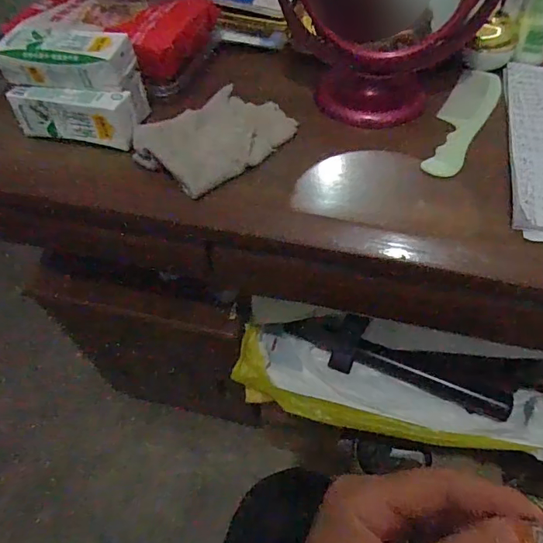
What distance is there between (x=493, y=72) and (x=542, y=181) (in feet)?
0.696

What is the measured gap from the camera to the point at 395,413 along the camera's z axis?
2.081ft

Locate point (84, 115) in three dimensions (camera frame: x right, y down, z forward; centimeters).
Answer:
(-18.0, -15.1, 46.0)

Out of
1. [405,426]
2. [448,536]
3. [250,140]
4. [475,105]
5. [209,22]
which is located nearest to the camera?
[448,536]

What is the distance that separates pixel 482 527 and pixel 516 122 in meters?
0.428

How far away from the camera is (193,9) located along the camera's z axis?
21.88 inches

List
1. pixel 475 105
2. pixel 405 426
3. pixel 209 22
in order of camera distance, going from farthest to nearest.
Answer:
pixel 405 426 → pixel 209 22 → pixel 475 105

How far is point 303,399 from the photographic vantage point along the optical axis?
648mm

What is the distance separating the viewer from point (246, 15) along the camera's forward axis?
0.597 m

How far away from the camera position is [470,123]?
0.484 m

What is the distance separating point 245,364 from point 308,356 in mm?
88

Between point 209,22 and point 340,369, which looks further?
point 340,369

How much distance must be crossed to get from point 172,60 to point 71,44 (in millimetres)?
119

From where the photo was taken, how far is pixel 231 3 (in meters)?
0.589

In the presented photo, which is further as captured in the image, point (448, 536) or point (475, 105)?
point (475, 105)

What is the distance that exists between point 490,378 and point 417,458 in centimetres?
30.1

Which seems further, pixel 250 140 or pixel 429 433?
pixel 429 433

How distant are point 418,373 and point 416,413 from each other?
0.171ft

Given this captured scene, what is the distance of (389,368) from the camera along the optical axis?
25.42 inches

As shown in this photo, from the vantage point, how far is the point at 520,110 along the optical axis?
1.614 ft

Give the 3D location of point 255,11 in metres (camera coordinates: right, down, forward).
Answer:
(-0.020, -0.337, 0.603)

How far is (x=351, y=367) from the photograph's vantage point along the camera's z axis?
2.136 ft

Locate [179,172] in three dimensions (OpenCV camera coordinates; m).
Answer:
(-0.082, -0.089, 0.427)
